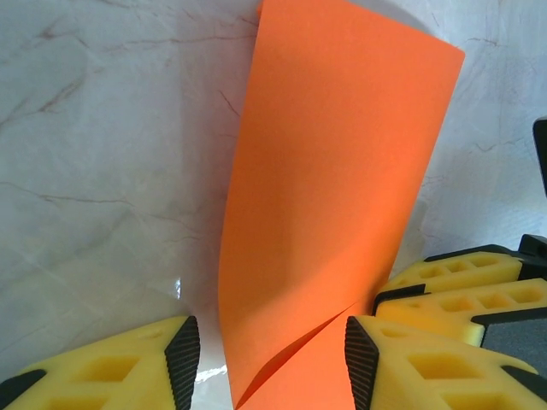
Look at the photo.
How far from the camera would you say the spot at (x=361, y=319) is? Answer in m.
0.084
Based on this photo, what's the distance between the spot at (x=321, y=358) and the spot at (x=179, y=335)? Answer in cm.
8.1
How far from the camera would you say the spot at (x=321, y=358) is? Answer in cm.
13.7
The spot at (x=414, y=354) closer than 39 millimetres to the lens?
nope
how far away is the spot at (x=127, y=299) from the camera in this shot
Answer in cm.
8.0
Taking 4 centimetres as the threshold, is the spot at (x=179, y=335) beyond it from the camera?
yep
